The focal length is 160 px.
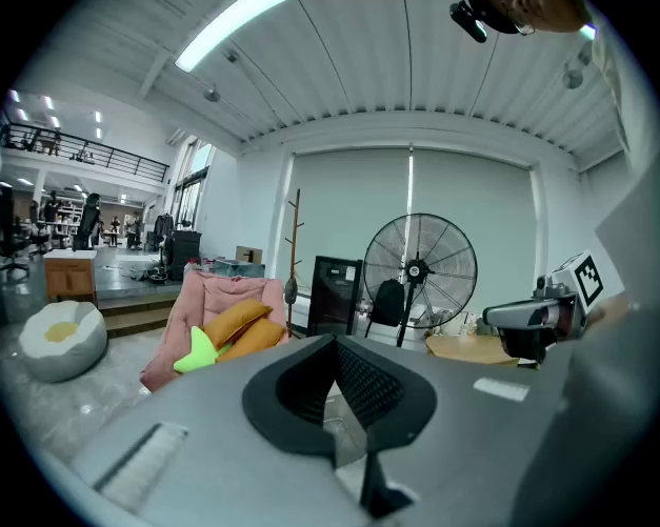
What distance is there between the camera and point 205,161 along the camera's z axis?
3.006 m

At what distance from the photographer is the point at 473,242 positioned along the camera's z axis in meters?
1.396

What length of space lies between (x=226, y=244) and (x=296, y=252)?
1.319 meters

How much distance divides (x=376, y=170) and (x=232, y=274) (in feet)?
6.943

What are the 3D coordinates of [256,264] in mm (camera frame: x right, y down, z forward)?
(-951, 16, 1953)

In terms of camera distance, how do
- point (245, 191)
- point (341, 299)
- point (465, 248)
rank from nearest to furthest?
point (465, 248) < point (341, 299) < point (245, 191)

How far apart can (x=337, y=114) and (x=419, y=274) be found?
214.2 centimetres

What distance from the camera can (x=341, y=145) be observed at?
184.1 centimetres

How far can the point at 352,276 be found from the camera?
1168 millimetres

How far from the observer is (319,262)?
1254 mm

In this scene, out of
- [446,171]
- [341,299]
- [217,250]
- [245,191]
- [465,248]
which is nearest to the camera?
[465,248]

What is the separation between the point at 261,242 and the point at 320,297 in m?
1.371

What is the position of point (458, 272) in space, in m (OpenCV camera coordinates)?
(0.804, 0.063, 0.835)

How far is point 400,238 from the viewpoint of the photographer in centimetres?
103.7

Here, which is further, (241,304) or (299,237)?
(299,237)

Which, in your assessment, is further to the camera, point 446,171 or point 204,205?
point 204,205

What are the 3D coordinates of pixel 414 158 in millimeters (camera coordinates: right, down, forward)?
(1032, -1296, 1599)

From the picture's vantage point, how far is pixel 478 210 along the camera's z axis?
1.357 meters

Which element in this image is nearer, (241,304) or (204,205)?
(241,304)

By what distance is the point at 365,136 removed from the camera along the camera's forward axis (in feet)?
5.392

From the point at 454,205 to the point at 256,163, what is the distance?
2.888 meters

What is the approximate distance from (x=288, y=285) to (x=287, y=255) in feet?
2.709

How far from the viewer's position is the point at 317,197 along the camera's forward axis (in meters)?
2.041
